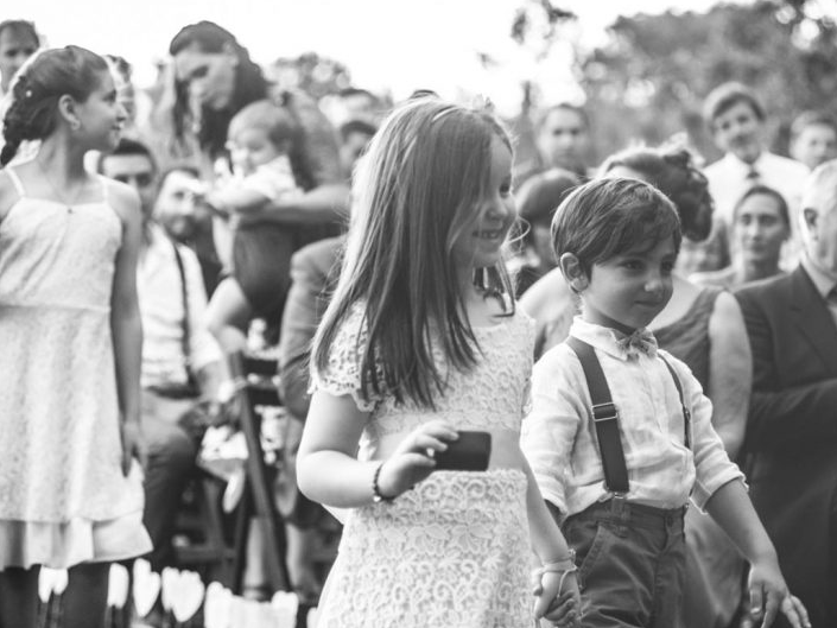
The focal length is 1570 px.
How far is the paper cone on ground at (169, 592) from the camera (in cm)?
669.5
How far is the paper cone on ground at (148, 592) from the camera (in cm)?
672.3
